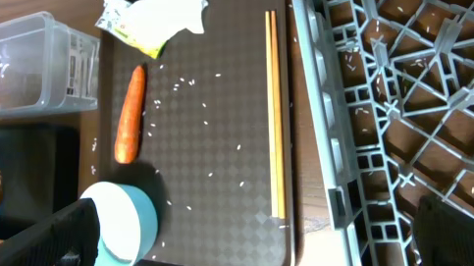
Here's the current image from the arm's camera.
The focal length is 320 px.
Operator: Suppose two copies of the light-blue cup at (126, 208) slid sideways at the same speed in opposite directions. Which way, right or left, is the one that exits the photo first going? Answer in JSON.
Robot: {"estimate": "left"}
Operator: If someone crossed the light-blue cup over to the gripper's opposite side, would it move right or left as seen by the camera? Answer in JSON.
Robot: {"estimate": "right"}
